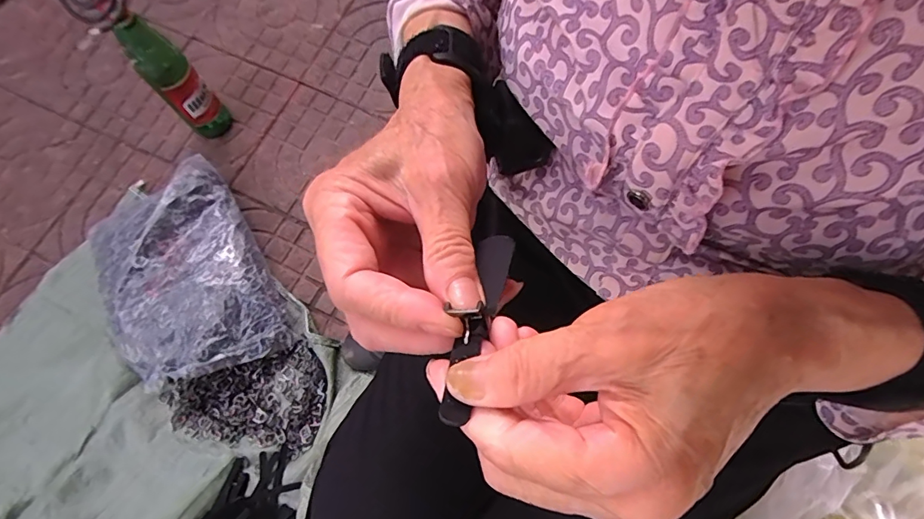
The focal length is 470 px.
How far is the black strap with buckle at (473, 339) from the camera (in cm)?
18.9
